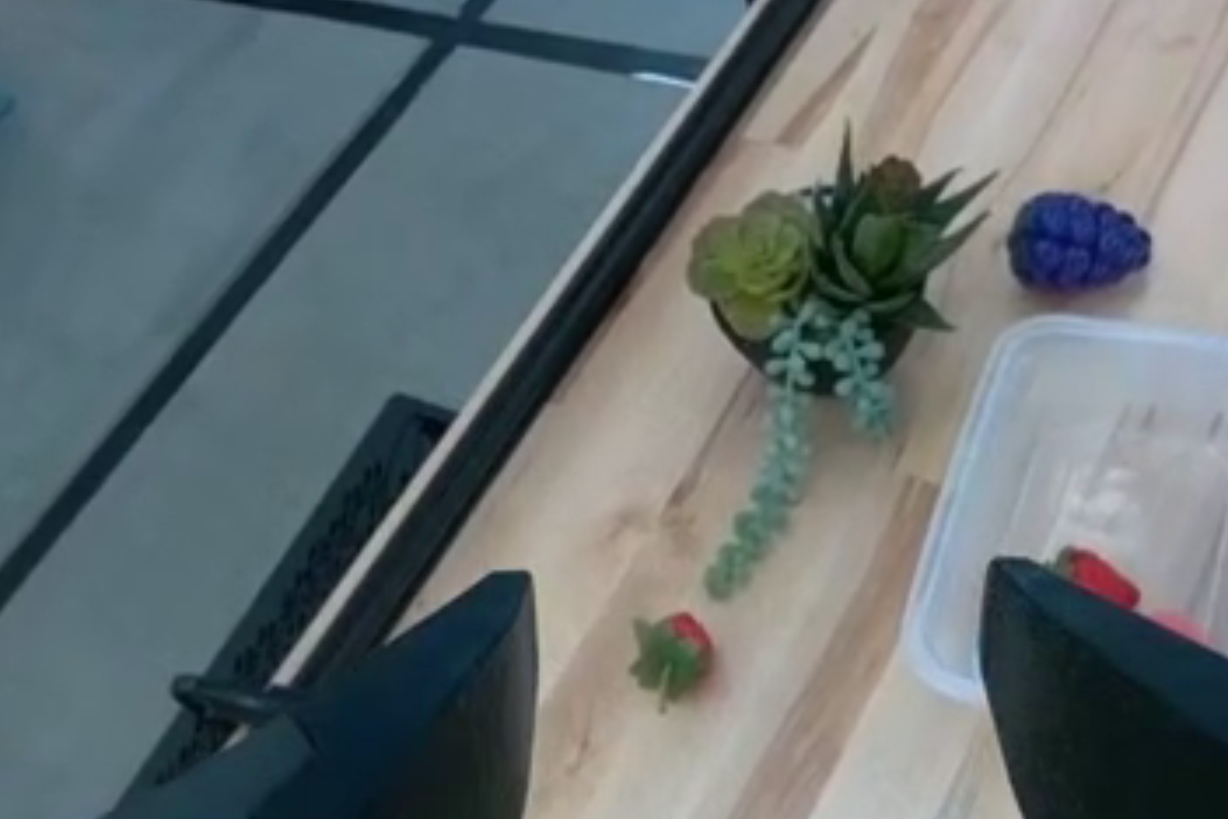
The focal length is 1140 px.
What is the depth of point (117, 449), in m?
1.918
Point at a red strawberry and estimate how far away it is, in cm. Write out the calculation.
Position in the image: (673, 666)
Endpoints: (637, 622), (699, 683)
Apparent size = sqrt((699 - 637)^2 + (683 - 622)^2) = 87 px
Real size: about 3.7 cm
Depth = focal length * real size / apparent size = 1140 * 3.7 / 87 = 48.5 cm
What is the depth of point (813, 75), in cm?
68.8
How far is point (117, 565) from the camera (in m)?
1.768
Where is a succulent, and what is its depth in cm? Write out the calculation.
Position in the image: (750, 271)
Endpoints: (713, 305), (806, 205)
Apparent size = sqrt((806 - 713)^2 + (305 - 205)^2) = 137 px
Real size: about 6.1 cm
Depth = focal length * real size / apparent size = 1140 * 6.1 / 137 = 50.8 cm
